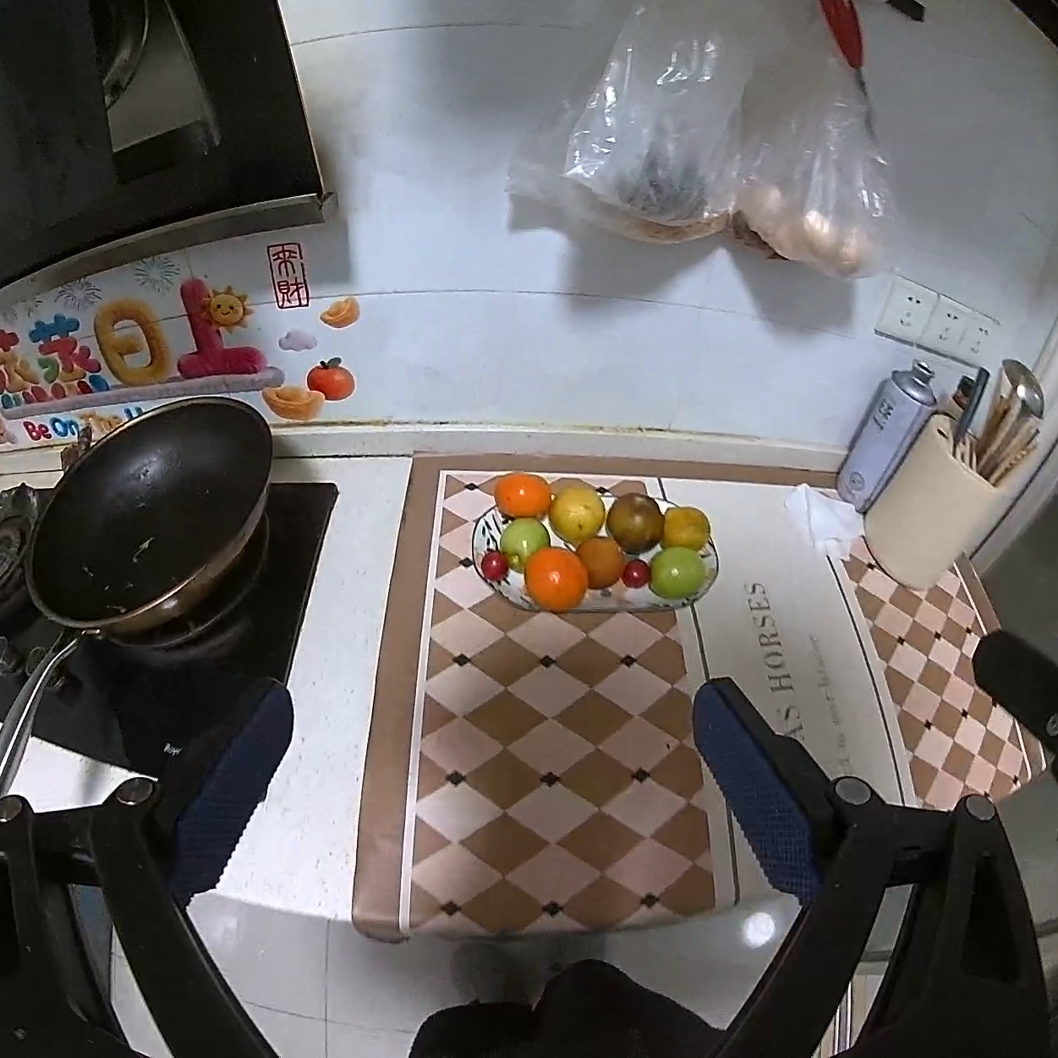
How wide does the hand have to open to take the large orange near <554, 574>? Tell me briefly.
Close to 5.8 centimeters.
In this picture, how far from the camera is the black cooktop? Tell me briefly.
I'd estimate 42.6 centimeters.
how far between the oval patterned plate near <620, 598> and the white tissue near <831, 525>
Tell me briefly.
Roughly 34.8 centimeters.
